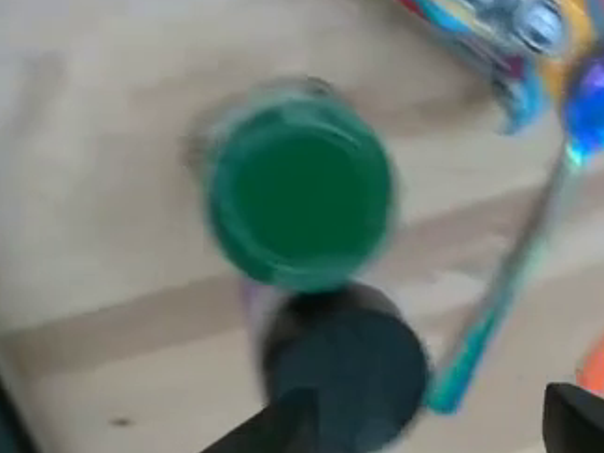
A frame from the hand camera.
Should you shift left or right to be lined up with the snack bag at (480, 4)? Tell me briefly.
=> Right, I think.
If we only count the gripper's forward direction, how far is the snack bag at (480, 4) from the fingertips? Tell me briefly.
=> 12.0 cm or so.
